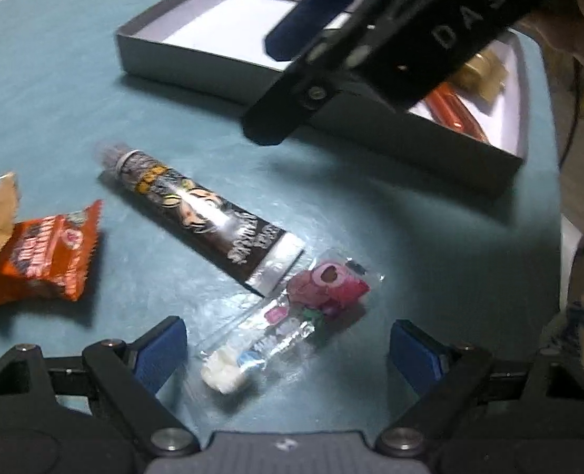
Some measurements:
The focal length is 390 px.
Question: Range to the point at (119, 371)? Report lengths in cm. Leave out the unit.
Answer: 8.0

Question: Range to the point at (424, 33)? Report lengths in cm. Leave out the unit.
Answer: 7.7

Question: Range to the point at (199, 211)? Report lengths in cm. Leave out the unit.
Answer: 18.4

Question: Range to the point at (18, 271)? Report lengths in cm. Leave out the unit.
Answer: 14.7

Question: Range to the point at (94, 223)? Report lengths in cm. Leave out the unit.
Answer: 17.2

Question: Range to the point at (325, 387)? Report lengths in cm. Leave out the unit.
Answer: 15.4

